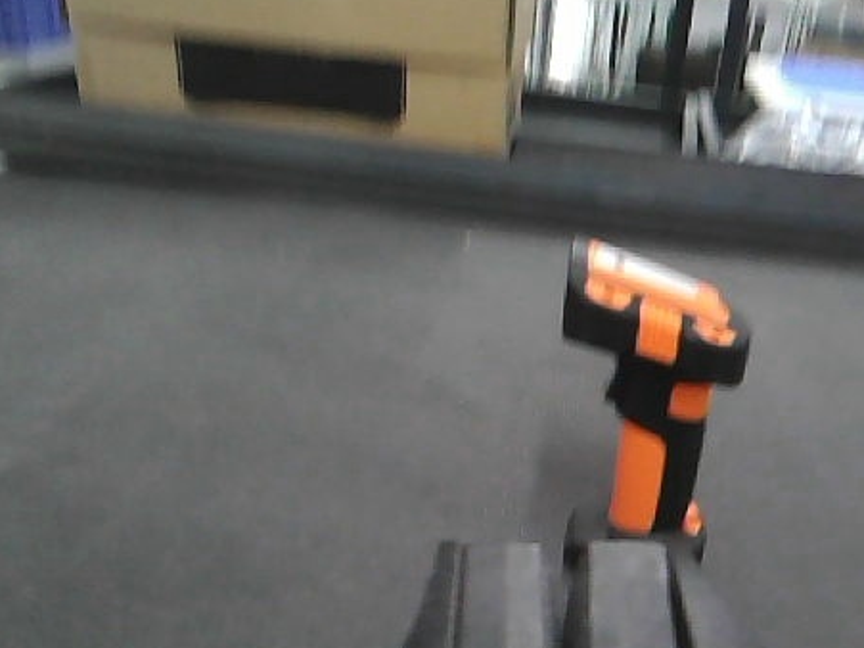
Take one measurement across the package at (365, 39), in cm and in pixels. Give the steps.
Physical size ≈ 48.8 cm
Edge pixels: (77, 39), (527, 39)
Size in pixels = 527 - 77 = 450 px
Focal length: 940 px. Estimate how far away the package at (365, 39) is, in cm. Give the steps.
Depth = focal length · physical size / size in pixels = 940 · 48.8 / 450 = 101.9 cm
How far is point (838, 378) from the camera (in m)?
0.788
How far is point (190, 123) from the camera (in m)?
1.047
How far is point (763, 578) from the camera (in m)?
0.546
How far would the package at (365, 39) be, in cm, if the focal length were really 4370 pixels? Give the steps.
Depth = focal length · physical size / size in pixels = 4370 · 48.8 / 450 = 473.9 cm
